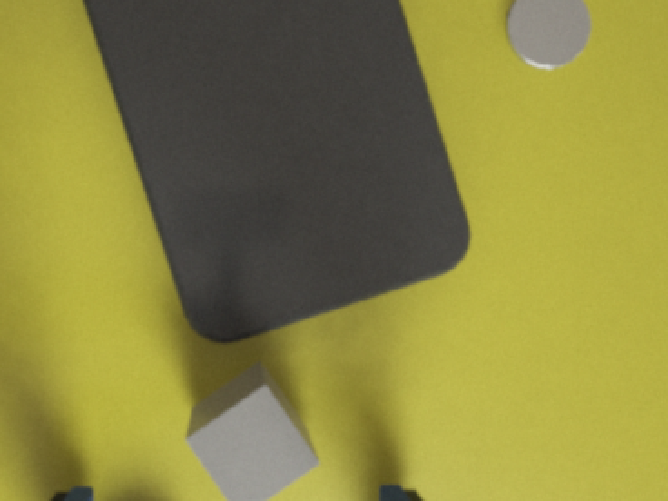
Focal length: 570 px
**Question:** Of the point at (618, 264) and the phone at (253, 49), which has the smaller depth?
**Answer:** the phone at (253, 49)

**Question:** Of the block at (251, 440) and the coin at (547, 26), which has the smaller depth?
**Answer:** the block

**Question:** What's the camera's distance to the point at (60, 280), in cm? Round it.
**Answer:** around 14 cm

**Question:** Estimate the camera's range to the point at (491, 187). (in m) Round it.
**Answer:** around 0.16 m

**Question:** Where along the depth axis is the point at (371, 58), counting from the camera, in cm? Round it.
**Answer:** around 14 cm

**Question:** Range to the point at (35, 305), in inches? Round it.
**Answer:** around 5 in

